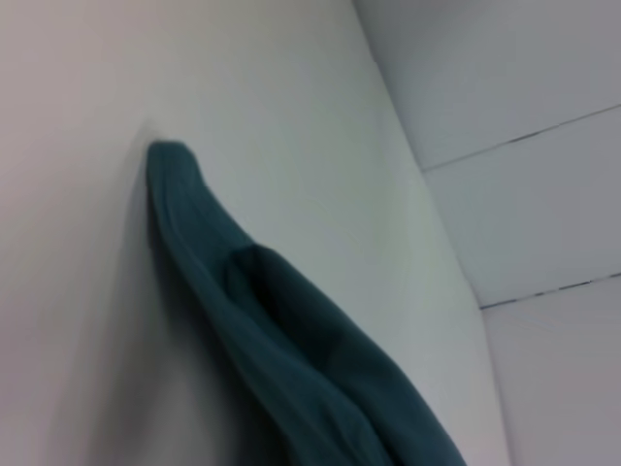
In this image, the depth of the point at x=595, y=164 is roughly 100 cm.
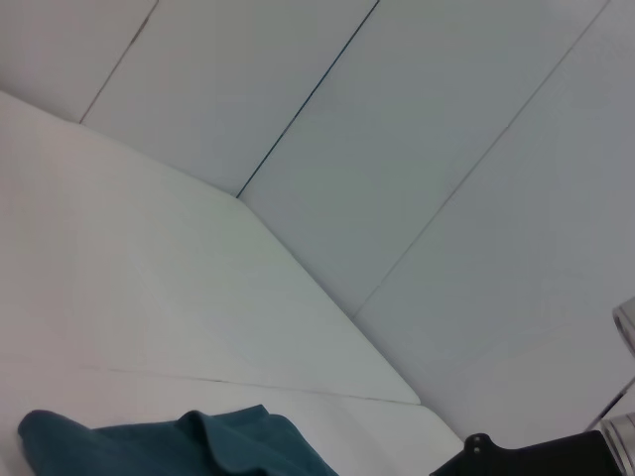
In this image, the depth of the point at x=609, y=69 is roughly 88 cm.
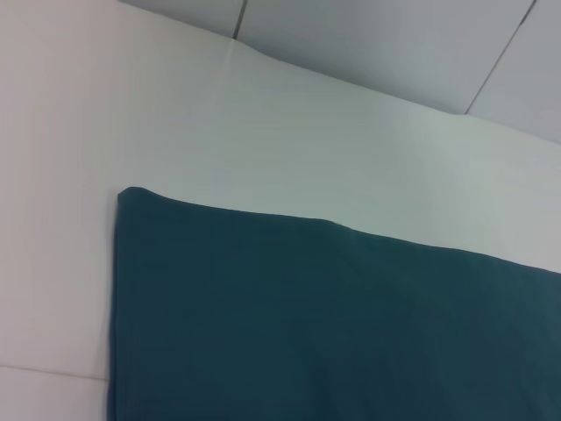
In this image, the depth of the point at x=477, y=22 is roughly 76 cm.
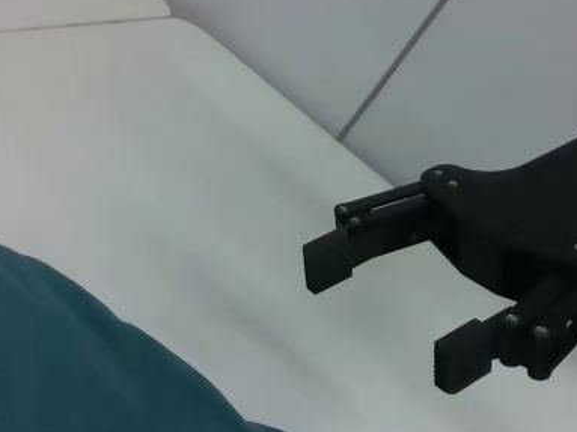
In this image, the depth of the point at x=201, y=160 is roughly 62 cm.
